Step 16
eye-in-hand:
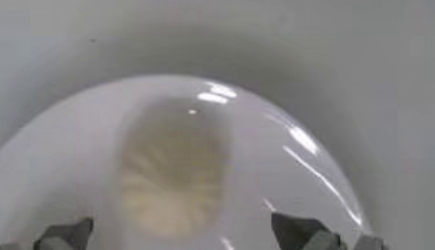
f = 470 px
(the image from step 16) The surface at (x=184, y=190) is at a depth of 359 millimeters.
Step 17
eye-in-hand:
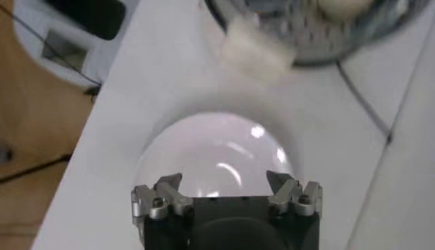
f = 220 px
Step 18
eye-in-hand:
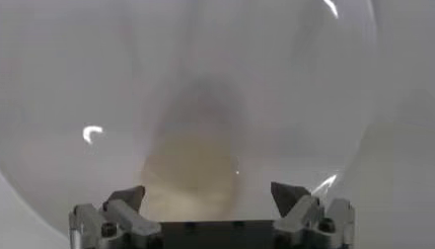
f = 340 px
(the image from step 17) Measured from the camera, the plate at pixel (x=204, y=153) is 442 millimeters away.
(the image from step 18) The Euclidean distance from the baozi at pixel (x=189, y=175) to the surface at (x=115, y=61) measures 111 millimeters.
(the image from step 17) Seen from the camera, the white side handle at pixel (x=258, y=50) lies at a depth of 254 millimeters.
